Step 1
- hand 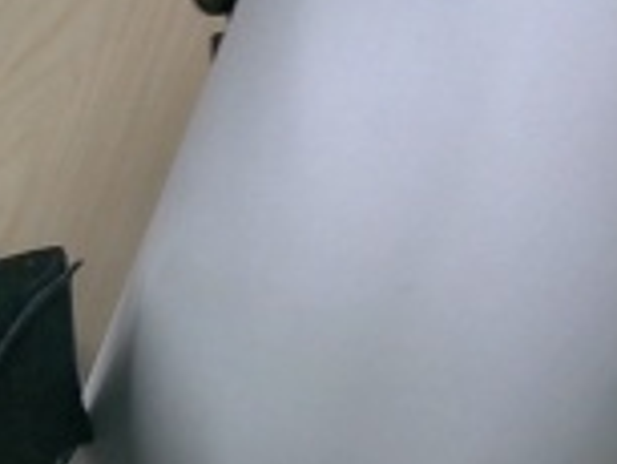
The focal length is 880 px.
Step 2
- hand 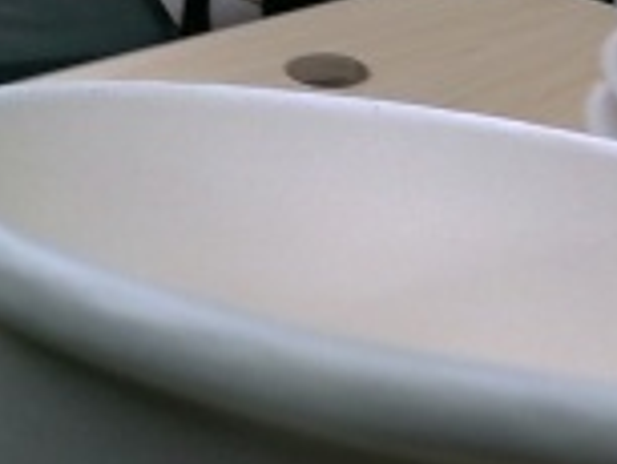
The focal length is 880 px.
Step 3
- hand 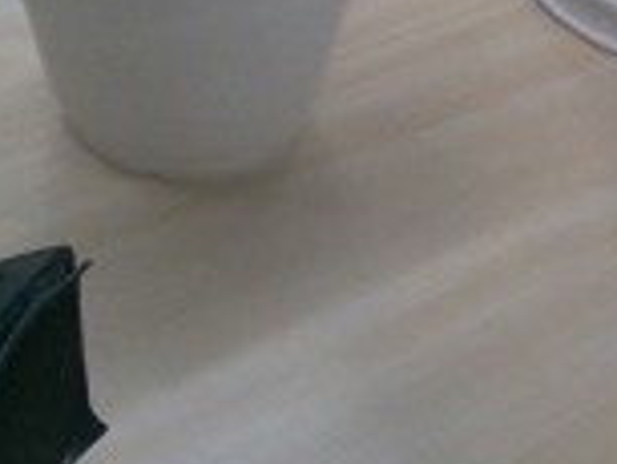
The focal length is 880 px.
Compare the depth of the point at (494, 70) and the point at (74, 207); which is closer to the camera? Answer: point at (74, 207)
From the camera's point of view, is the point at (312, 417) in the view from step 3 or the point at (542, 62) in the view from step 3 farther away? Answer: point at (542, 62) in the view from step 3
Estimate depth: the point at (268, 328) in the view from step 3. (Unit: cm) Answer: 18.3
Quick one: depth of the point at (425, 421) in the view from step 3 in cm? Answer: 17.5
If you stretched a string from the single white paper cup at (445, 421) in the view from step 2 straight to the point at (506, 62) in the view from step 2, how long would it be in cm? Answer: 51.7
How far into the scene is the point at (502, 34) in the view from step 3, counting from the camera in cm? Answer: 25.3
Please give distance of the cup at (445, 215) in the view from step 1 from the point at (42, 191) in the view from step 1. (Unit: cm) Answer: 22.3
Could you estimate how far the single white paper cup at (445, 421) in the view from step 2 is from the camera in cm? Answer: 4.0
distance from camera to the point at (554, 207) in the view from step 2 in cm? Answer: 10.6
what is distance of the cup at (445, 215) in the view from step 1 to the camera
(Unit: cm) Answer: 9.4
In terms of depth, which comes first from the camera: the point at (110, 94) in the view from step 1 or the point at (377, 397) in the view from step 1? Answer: point at (377, 397) in the view from step 1
